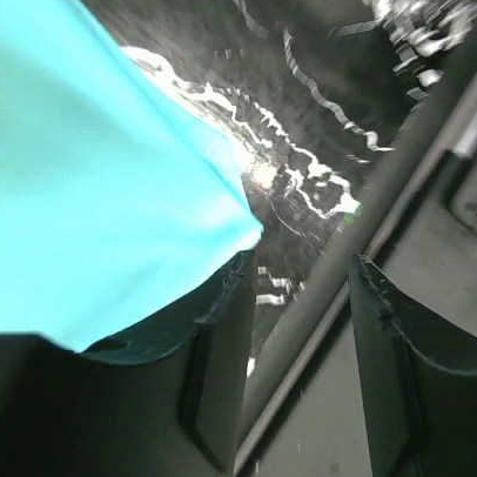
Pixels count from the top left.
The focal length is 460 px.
side offset from the jaws to the turquoise t-shirt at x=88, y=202 (inches; positive means right): -3.3
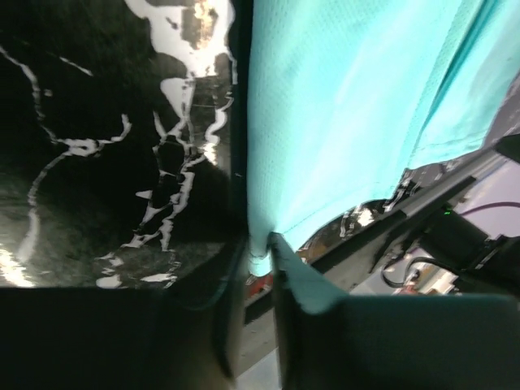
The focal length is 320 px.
side offset from the jaws to the cloth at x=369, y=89 (inches; count right as positive): 1.8
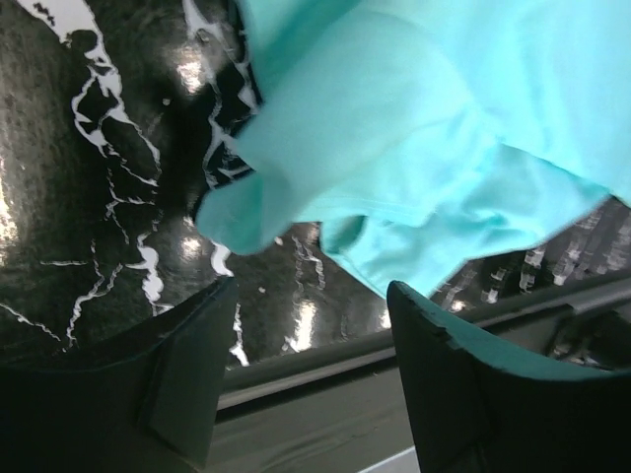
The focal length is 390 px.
side offset from the jaws to the cloth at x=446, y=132 (inches; positive means right): 2.6
